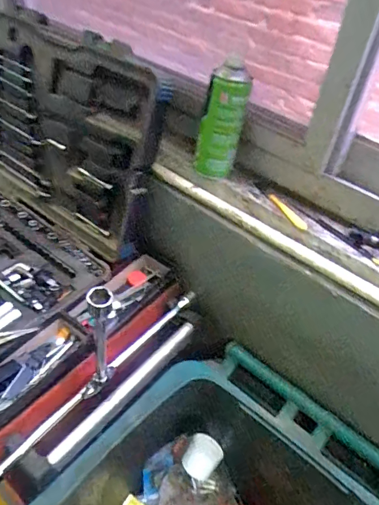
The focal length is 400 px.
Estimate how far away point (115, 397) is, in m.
0.66
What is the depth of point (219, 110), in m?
0.60
